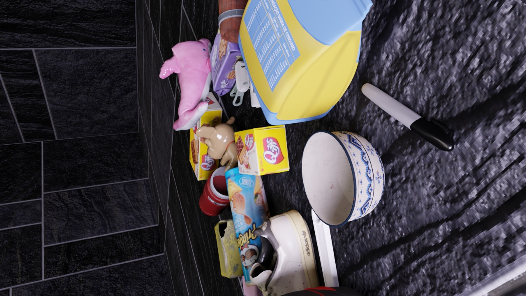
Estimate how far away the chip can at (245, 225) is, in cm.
75.5
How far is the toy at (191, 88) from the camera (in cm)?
94.2
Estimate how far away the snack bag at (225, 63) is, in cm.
79.5
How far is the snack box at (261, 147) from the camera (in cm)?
69.3
